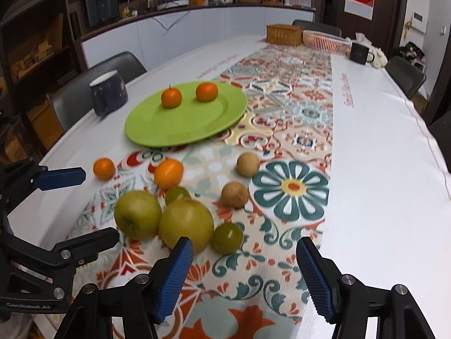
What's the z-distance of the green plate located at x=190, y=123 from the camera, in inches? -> It's about 11.8 in away.
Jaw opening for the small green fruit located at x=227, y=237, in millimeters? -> 27 mm or so.
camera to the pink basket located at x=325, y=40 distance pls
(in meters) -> 0.691 m.
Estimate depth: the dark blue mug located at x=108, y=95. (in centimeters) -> 33.2 cm.
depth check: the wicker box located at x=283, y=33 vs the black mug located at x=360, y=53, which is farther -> The wicker box lies farther out.
